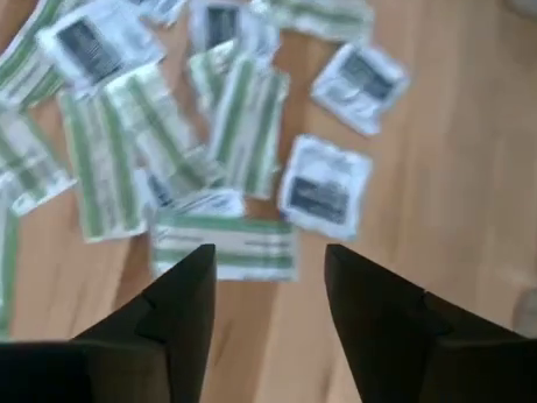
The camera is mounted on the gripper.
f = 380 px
Query: If the robot picked up the small sachet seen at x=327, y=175, would it need to carry it left or right to reach the green-white strip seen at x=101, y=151?
Result: Left.
Query: Is 8 centimetres forward too short, in the sense that the gripper's fingertips would stop short of the small sachet? (yes/no)
Result: Yes.
